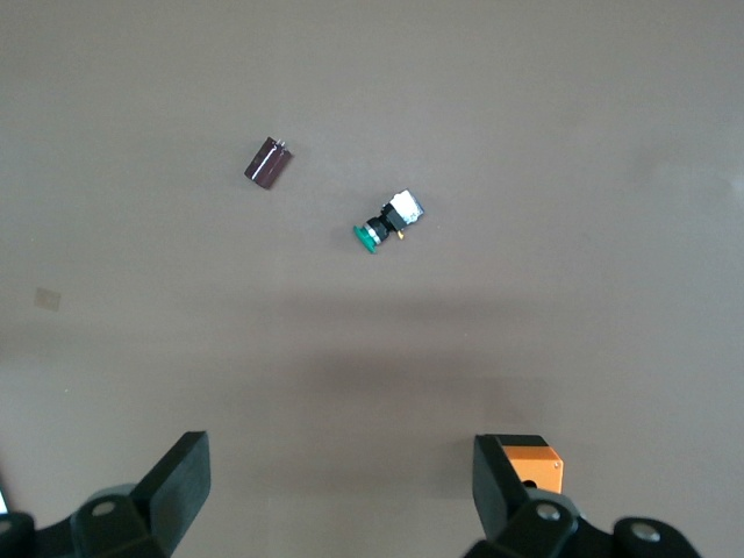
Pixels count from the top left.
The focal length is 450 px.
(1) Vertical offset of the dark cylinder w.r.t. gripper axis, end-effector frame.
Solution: up 15.1 centimetres
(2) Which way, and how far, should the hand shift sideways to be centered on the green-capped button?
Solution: right 2.9 centimetres
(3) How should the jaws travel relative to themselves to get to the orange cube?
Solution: right 19.5 centimetres, down 18.6 centimetres, forward 32.8 centimetres
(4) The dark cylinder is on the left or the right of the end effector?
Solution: left
